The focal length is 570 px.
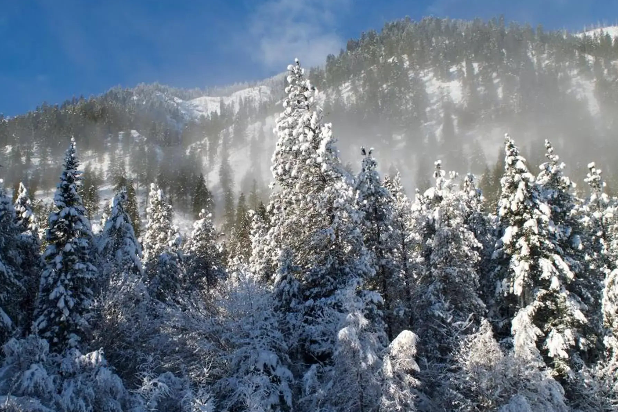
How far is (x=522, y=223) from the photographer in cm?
3012

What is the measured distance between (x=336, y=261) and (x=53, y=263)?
1394 cm

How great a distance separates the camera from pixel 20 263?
31922 mm

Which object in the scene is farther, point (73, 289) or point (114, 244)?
point (114, 244)

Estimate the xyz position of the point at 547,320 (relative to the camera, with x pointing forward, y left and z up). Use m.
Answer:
(28.36, -11.30, -5.52)

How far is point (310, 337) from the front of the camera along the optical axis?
24928 millimetres

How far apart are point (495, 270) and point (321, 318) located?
12.6 metres

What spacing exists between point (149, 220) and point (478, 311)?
40.3 m

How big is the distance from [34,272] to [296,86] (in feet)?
65.9

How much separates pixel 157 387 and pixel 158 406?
3.19 m

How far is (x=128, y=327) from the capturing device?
28.3 m

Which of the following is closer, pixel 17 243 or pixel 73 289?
pixel 73 289

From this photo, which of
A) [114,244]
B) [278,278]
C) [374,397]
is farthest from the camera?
[114,244]

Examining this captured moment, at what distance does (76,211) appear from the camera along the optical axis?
28.8m

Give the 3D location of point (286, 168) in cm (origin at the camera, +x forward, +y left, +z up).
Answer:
(2852, 117, 183)

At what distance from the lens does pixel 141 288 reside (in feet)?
103

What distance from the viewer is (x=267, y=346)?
24.2 m

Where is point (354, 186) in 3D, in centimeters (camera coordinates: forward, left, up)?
(2810, -214, 91)

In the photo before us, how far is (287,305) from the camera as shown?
25906 millimetres

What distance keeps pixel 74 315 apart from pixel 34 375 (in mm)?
5366

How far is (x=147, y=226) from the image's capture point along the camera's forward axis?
60.9m

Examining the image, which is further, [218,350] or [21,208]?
[21,208]

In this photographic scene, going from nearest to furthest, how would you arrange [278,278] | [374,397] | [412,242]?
[374,397]
[278,278]
[412,242]
